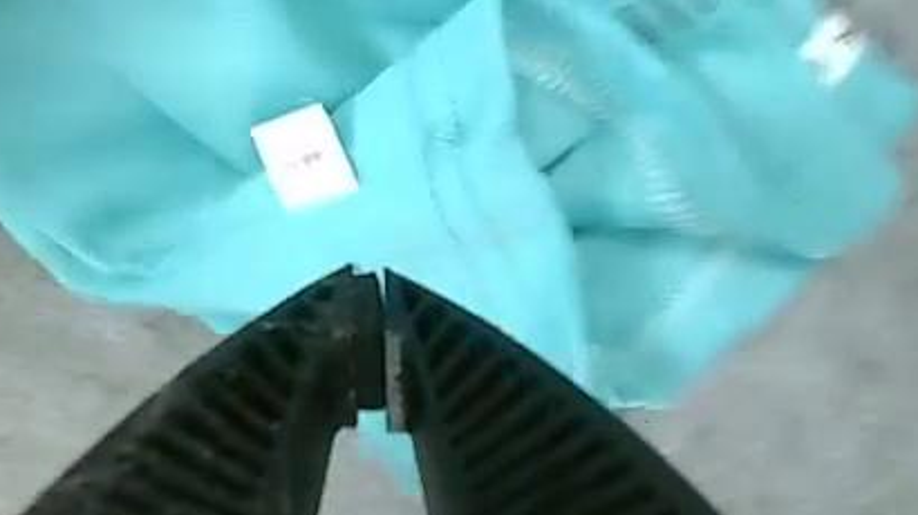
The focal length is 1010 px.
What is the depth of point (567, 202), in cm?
22.0
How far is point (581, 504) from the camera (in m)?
0.092
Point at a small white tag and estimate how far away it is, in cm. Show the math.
Position in the image: (303, 160)
Opposite edges: (288, 115), (320, 199)
Size in the image = √((320 − 288)² + (199 − 115)²) = 90 px
Physical size ≈ 1.9 cm
Depth = focal length × physical size / size in the image = 1010 × 1.9 / 90 = 21.3 cm
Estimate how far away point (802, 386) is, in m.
0.249
